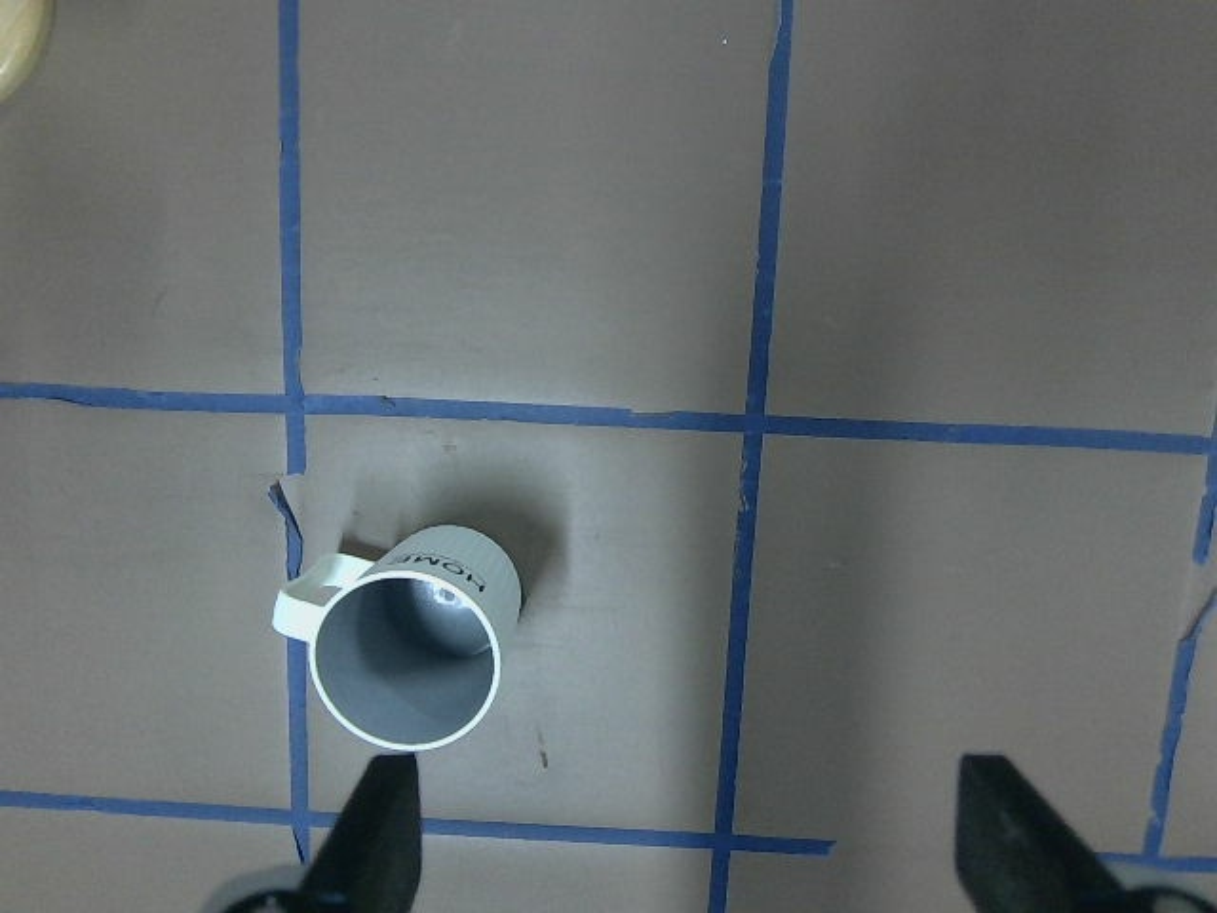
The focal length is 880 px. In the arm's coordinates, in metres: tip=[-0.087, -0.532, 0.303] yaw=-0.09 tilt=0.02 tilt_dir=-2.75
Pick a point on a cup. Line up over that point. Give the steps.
Cup: at (407, 628)
Where the gripper would land: (652, 496)
Offset right in the image ≈ -0.133 m
Offset up in the image ≈ -0.070 m
Image right, in the arm's axes = (cos(yaw), sin(yaw)) = (cos(-0.09), sin(-0.09)) = (0.996, -0.090)
Image up, in the arm's axes = (-sin(yaw), cos(yaw)) = (0.090, 0.996)
Move = offset right * image right + offset up * image up = -0.133 * (0.996, -0.090) + (-0.070) * (0.090, 0.996) = (-0.139, -0.058) m
New position = tip + move = (-0.087, -0.532) + (-0.139, -0.058) = (-0.226, -0.590) m
Distance to move = sqrt((-0.139)^2 + (-0.058)^2) = 0.151 m
Lined up before the move (within 0.02 m)? 0.151 >= 0.02, so no
